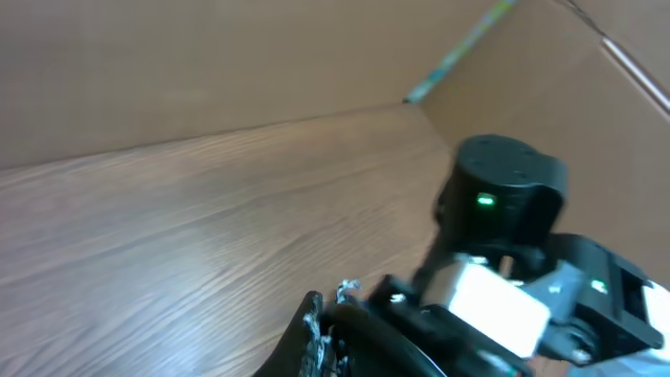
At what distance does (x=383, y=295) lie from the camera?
20.8 cm

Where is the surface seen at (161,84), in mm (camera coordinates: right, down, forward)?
(-259, -155, 502)

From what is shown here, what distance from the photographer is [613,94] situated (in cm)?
73.0

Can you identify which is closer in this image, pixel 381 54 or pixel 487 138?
pixel 487 138

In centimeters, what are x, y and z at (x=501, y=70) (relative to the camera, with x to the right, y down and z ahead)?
(43.4, -31.0, 88.5)

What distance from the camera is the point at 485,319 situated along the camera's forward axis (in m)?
0.14

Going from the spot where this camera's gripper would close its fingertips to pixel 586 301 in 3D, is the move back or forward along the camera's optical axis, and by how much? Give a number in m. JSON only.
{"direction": "forward", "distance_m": 0.107}

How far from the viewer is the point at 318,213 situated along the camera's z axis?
68.8 cm

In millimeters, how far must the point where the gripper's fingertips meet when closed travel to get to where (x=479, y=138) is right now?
190

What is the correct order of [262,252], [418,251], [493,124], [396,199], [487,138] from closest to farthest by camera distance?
[487,138] < [262,252] < [418,251] < [396,199] < [493,124]

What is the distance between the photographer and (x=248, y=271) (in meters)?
0.56

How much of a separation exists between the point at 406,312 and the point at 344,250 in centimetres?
47.7

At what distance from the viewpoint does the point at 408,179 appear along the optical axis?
875 millimetres

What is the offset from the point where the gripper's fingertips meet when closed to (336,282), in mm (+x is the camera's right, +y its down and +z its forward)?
(2, 138, 531)

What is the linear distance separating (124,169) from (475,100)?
0.87 meters

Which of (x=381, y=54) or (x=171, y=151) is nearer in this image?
(x=171, y=151)

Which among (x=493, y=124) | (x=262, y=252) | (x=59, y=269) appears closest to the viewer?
(x=59, y=269)

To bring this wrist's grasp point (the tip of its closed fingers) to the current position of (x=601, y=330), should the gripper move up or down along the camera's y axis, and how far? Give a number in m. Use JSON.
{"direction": "down", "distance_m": 0.052}

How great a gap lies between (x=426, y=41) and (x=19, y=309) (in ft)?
2.86

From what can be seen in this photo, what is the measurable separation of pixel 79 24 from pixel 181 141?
0.27 m

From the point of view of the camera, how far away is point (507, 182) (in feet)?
0.66

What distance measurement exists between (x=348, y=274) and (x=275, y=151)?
0.29 metres

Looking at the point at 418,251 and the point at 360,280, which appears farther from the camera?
the point at 418,251

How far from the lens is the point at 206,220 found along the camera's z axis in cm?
57.2

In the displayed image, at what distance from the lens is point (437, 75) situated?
3.325 ft

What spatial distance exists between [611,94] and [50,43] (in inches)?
38.79

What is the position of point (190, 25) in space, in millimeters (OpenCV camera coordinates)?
(-193, -215, 446)
